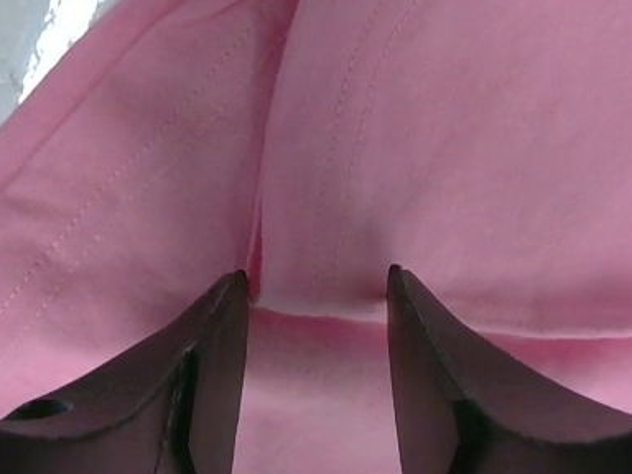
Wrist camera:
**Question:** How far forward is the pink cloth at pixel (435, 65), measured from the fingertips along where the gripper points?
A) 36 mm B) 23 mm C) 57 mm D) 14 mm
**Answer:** A) 36 mm

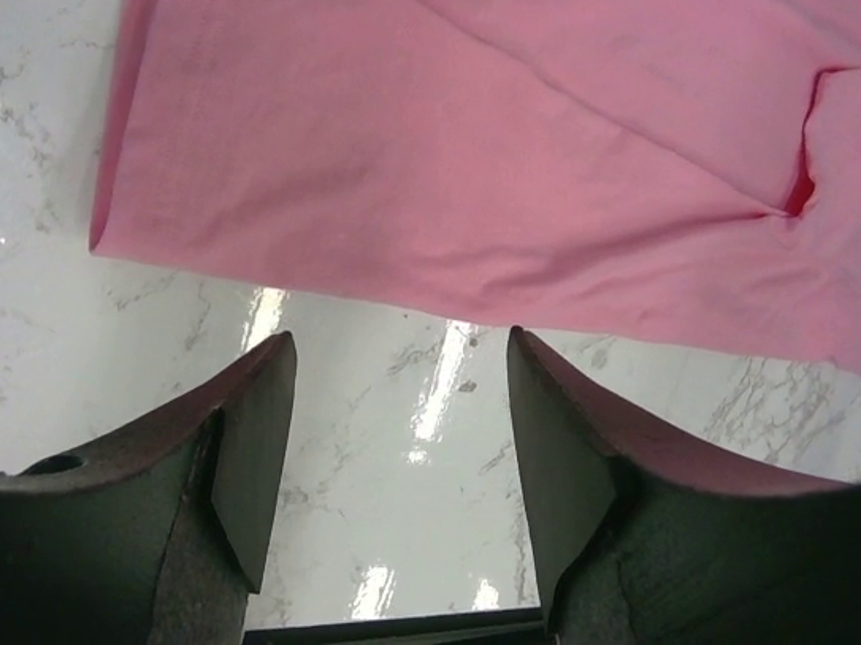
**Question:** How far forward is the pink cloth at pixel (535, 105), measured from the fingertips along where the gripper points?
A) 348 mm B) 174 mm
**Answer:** B) 174 mm

